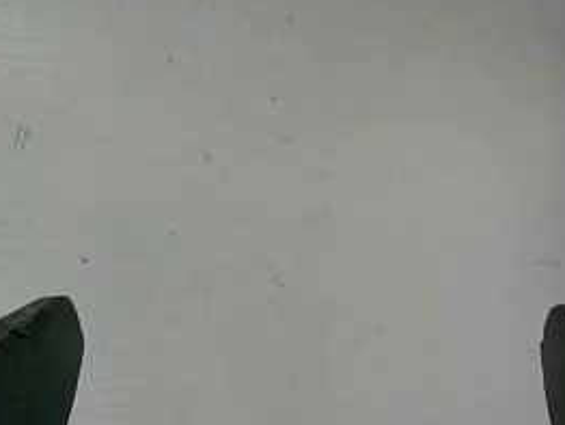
Q1. What depth would a depth sensor at the camera report for point x=460, y=162 (mm)? Roughly is fine.
A1. 392 mm

Q2. What depth would a depth sensor at the camera report for point x=121, y=229 (mm)? Roughly is fine.
A2. 268 mm

Q3. What depth would a depth sensor at the camera report for point x=393, y=175 (mm)? Roughly is fine.
A3. 359 mm

Q4. What depth would a depth sensor at the camera report for point x=111, y=104 (mm)? Roughly is fine.
A4. 264 mm

Q5. What depth would a depth sensor at the camera report for point x=113, y=387 (mm)? Roughly is fine.
A5. 268 mm

Q6. What depth would a depth sensor at the camera report for point x=432, y=206 (mm)? Roughly is fine.
A6. 378 mm

Q7. how far apart point x=393, y=175 and point x=121, y=229
Give it in mm. Roughly is fine.
A7. 135 mm

Q8. In this picture, how far from the camera is point x=31, y=154 (mm)? Roughly is fine.
A8. 247 mm

